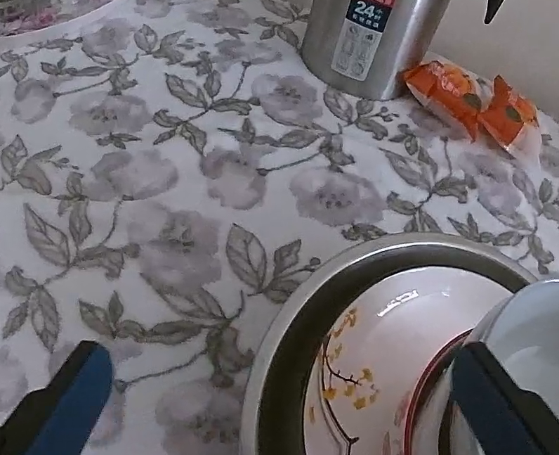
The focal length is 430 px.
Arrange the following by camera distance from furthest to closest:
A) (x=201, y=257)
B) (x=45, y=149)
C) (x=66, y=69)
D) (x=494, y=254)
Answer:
(x=66, y=69), (x=45, y=149), (x=201, y=257), (x=494, y=254)

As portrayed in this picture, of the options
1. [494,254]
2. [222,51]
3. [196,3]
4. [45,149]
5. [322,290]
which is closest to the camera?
[322,290]

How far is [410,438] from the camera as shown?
0.505ft

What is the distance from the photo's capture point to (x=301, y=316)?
0.217m

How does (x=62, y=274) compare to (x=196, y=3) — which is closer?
(x=62, y=274)

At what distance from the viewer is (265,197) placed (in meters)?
0.328

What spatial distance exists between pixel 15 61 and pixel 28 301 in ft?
0.918

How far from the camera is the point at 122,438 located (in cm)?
21.9

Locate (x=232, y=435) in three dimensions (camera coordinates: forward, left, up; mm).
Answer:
(233, 28, -123)

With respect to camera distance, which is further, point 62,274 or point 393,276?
point 62,274

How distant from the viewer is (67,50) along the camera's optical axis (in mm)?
390

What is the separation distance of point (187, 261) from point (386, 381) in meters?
0.151

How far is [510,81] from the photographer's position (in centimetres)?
50.5

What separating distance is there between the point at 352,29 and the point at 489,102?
6.63 inches

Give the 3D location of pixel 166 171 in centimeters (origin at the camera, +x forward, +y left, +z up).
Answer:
(32.4, 8.8, 4.3)

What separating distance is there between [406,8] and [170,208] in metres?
0.261

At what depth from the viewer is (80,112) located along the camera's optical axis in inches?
13.60

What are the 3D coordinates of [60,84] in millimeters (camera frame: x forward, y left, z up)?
(361, 212, 137)

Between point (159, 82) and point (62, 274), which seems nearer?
point (62, 274)

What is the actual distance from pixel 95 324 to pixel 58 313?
1.06 inches

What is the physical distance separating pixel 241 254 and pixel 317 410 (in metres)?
0.128

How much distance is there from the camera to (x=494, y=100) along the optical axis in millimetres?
399

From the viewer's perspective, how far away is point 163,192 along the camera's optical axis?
0.313 m
